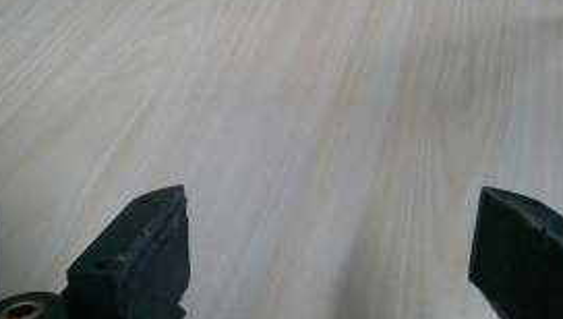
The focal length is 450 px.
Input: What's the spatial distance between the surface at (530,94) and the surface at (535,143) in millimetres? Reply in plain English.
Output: Measured point to point, the surface at (530,94) and the surface at (535,143) are 35 mm apart.
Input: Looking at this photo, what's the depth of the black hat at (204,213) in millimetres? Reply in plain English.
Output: I can't find the black hat in this picture.
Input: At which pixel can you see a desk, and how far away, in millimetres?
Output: (319,96), 236 mm
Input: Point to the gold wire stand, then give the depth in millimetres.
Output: I don't see any gold wire stand in this image.
